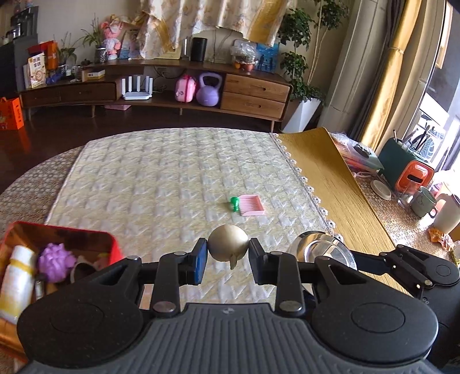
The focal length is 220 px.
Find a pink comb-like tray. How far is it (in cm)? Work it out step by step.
Location: (250, 205)
Endpoints: (230, 206), (262, 204)
Size in the image = sqrt((262 - 230)^2 + (206 - 204)^2) = 32 px
Real size: about 6.0 cm
Depth = focal length * real size / size in the image = 220 * 6.0 / 32 = 41.2 cm
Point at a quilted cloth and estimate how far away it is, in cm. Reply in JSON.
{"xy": [157, 184], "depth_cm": 38.9}
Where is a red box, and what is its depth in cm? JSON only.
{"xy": [62, 239], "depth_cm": 22.2}
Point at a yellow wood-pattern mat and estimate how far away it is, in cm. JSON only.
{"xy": [330, 178], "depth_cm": 52.1}
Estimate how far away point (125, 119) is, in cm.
155.9
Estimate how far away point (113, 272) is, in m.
0.08
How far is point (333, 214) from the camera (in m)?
0.42
